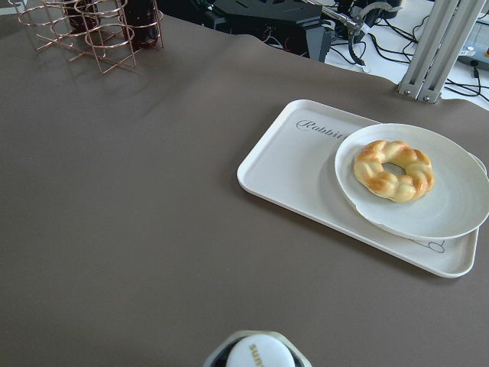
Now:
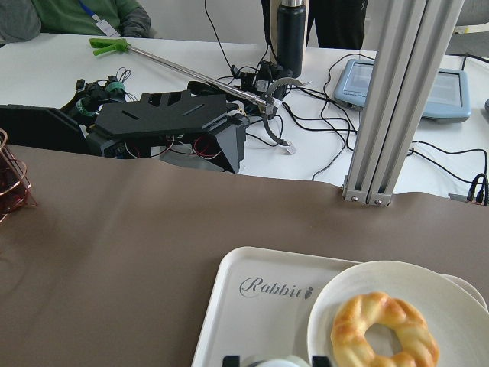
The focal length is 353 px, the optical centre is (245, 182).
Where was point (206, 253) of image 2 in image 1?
[277, 101]
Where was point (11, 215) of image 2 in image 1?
[144, 50]
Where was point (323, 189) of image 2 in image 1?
[383, 82]
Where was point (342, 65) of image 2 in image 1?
hidden
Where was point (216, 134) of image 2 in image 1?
[307, 30]
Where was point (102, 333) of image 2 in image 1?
[195, 124]
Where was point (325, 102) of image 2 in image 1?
[410, 42]
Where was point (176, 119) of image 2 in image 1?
[277, 13]
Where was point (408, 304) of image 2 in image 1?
[422, 152]
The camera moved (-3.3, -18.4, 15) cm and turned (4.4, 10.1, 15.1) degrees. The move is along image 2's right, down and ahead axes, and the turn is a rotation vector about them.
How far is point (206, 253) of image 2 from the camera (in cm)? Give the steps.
Match in image 1: (277, 101)
Lens distortion: small
Without the rotation = (277, 101) rotated by (-4.4, -10.1, -15.1) degrees = (197, 131)
Shift in y = 131 - 253 = -122 px
Pixels from centre = 131 - 182 = -51 px
Depth = (focal length * move down - pixels from centre * move ahead) / shift = (353 * (-18.4) - (-51) * 15) / (-122) = (-6495.2 - (-765)) / (-122) = -5730.2 / (-122) = 47.0 cm
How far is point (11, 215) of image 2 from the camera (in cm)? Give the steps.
Match in image 1: (144, 50)
Lens distortion: small
Without the rotation = (144, 50) rotated by (-4.4, -10.1, -15.1) degrees = (46, 112)
Shift in y = 112 - 215 = -103 px
Pixels from centre = 112 - 182 = -70 px
Depth = (focal length * move down - pixels from centre * move ahead) / shift = (353 * (-18.4) - (-70) * 15) / (-103) = (-6495.2 - (-1050)) / (-103) = -5445.2 / (-103) = 52.9 cm
